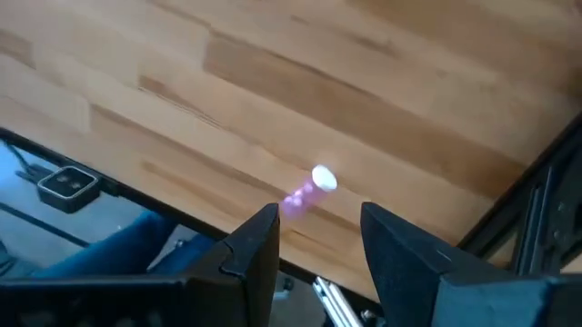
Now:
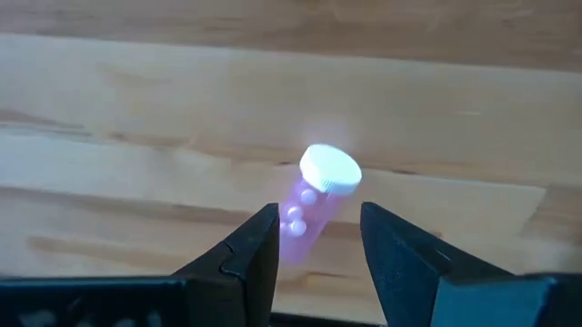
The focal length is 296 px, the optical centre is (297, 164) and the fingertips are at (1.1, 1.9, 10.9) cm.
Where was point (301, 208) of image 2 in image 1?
[303, 193]
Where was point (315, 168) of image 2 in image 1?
[317, 176]
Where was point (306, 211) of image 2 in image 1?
[304, 195]
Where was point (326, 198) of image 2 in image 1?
[317, 191]
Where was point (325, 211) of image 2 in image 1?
[314, 198]
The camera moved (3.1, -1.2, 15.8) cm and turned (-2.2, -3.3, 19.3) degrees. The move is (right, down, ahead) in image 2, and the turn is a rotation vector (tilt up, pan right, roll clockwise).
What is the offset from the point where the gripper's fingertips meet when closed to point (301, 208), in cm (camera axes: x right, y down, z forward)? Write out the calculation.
Match in image 1: (303, 193)
Lens distortion: small
Without the rotation = (303, 193) rotated by (2.2, 3.3, -19.3) degrees = (327, 175)
Disparity in y = 175 - 208 = -33 px
Pixels from centre = 175 - 164 = 11 px
Depth = (focal length * move down - pixels from centre * move ahead) / disparity = (296 * (-1.2) - 11 * 15.8) / (-33) = (-355.2 - 173.8) / (-33) = -529 / (-33) = 16.0 cm
Right of the camera = (x - centre x) * depth / focal length = (301 - 297) * 16.0 / 296 = 0.2 cm
Down from the camera = (y - centre y) * depth / focal length = (208 - 164) * 16.0 / 296 = 2.4 cm
Offset = (right, down, depth) - fingertips = (0.2, 2.4, 16.0) - (1.1, 1.9, 10.9) = (-0.9, 0.5, 5.1) cm
If I closed now, would that point be between the fingertips? no
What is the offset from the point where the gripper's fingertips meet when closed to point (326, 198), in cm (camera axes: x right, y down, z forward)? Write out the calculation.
Match in image 1: (317, 191)
Lens distortion: small, but the point shifts too little to triangulate reliably
Depth ~ 14.9 cm
Right of the camera = (x - centre x) * depth / focal length = (326 - 297) * 14.9 / 296 = 1.5 cm
Down from the camera = (y - centre y) * depth / focal length = (198 - 164) * 14.9 / 296 = 1.7 cm
Offset = (right, down, depth) - fingertips = (1.5, 1.7, 14.9) - (1.1, 1.9, 10.9) = (0.4, -0.2, 4.0) cm
If I closed now, would that point be between the fingertips? no
